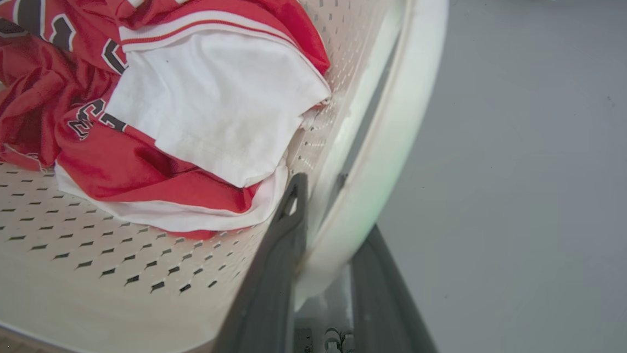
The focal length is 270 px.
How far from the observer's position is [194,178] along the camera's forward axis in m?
0.218

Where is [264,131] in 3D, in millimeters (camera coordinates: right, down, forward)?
(-40, -38, 223)

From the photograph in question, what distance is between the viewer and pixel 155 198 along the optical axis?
0.690 ft

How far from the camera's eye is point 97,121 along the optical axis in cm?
21.6

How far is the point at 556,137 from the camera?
1.343 feet

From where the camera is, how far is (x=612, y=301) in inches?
15.03

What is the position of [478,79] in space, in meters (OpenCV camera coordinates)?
(0.255, -0.150, 0.405)

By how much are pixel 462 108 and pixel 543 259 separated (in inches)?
10.12

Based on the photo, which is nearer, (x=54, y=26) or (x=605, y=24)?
(x=54, y=26)

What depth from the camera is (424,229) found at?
1.248 feet

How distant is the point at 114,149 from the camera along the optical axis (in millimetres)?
215

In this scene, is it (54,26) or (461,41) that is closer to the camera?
(54,26)

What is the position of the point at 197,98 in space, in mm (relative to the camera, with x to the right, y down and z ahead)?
(-93, -63, 215)

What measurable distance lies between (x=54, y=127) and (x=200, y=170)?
0.133 meters

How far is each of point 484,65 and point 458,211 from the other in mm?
231

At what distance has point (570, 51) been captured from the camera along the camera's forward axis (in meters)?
0.409

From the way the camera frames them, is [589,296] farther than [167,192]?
Yes

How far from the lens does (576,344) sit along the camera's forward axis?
1.264 feet

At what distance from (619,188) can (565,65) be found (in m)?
0.214

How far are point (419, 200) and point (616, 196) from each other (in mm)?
329

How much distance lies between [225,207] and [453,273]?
1.104ft
